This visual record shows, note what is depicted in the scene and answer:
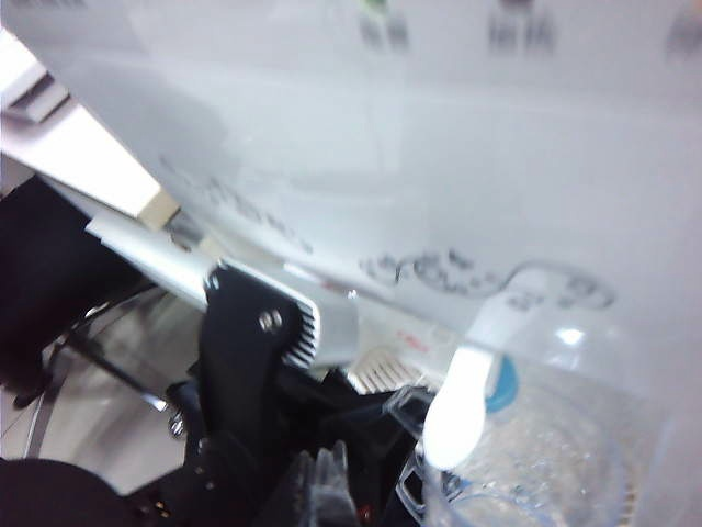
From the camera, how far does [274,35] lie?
103mm

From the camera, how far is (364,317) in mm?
405

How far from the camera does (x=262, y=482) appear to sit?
7.29 inches

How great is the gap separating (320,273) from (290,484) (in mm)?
133

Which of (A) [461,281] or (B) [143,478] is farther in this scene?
(B) [143,478]

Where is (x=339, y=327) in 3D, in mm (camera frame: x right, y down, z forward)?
(-6, 22, 166)

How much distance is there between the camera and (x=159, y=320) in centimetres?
142.6

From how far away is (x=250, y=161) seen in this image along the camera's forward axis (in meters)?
0.162

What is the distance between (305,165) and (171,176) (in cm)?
12.0

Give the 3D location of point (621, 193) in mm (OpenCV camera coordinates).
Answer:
(44, -11, 84)

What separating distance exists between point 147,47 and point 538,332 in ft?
0.444

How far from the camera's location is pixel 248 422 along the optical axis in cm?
17.7

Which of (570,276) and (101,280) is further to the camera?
(101,280)

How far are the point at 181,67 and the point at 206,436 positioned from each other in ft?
0.486

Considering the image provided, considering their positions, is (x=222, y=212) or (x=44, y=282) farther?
(x=44, y=282)

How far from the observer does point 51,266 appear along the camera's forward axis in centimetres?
92.3

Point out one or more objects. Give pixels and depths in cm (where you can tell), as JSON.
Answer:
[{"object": "mug", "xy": [548, 467]}, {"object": "vertical switch", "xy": [461, 401], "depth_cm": 17.5}]

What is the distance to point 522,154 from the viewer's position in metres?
0.089
